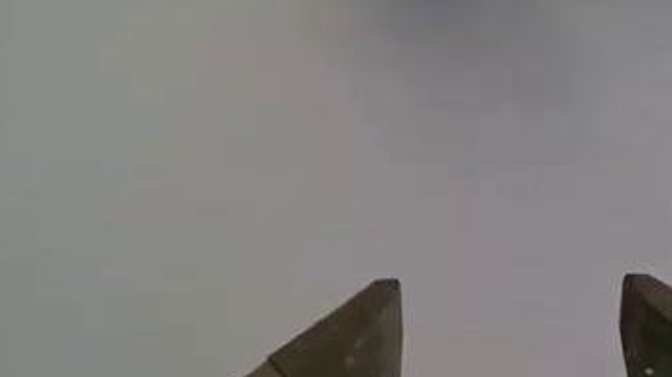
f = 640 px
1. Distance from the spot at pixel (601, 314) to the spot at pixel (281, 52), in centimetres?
24.7
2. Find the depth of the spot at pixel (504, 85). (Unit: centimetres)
38.3
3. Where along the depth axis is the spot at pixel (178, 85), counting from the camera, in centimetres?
40.3
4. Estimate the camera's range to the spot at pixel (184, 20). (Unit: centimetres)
43.3
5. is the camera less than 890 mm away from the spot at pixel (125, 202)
Yep.
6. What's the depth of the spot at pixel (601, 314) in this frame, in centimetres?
29.9
